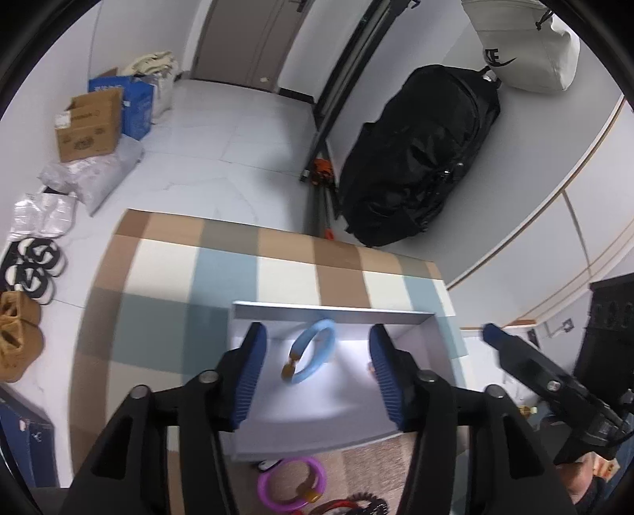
- depth reading for point (285, 324): 177 millimeters.
- point (496, 276)-point (213, 321) closer to camera: Point (213, 321).
- Euclidean distance point (285, 324) to point (291, 64): 2335 millimeters.
- shallower of point (378, 183) and point (284, 433): Point (284, 433).
